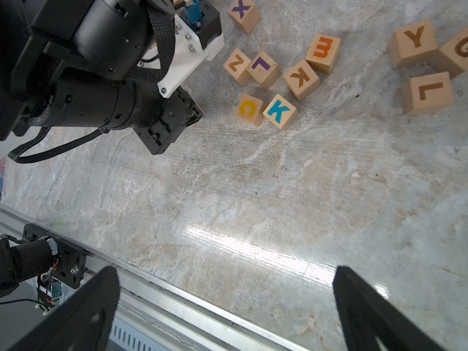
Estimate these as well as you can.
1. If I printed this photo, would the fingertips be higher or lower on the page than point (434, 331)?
higher
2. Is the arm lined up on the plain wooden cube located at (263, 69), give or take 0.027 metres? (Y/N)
N
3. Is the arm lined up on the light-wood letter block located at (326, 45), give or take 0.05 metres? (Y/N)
N
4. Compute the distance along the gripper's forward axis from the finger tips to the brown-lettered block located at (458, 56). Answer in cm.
16.3 centimetres
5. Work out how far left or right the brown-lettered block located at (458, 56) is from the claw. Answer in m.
0.210 metres right
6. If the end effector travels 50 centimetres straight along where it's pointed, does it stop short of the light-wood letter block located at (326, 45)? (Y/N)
N
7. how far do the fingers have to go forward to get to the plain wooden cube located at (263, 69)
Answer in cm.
23.4 centimetres
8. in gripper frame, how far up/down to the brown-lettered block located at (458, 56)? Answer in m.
0.066 metres up
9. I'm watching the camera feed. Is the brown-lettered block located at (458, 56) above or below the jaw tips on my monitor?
above
